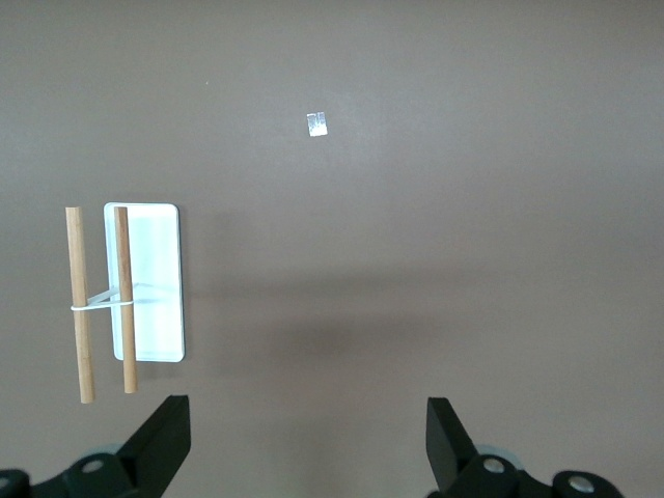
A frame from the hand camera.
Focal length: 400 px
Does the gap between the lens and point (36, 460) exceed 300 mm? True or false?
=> True
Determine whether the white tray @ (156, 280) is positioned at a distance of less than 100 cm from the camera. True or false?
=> True
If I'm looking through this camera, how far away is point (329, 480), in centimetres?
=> 63.7 cm
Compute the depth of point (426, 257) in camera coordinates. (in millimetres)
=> 578 mm
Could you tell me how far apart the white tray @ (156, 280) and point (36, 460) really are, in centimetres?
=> 37.1 cm
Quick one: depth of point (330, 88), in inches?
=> 21.5 in
